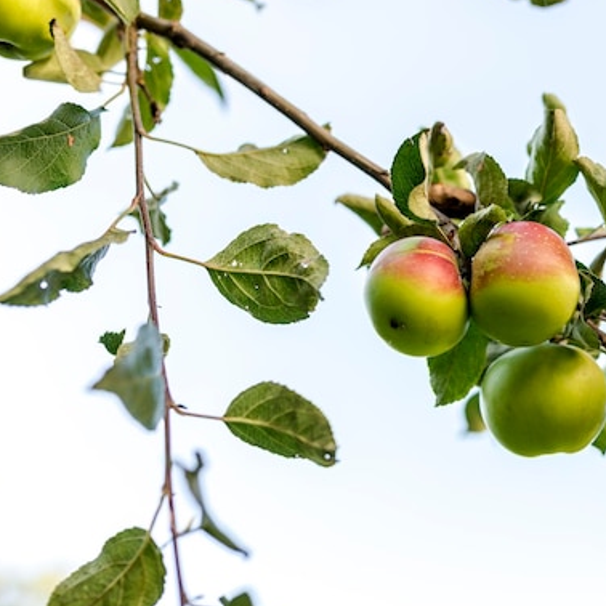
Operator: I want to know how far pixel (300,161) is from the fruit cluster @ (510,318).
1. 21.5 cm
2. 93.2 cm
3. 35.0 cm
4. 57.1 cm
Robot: 1
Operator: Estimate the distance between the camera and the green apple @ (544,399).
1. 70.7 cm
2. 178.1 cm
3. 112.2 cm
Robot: 1
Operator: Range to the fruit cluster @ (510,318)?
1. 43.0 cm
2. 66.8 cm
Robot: 2
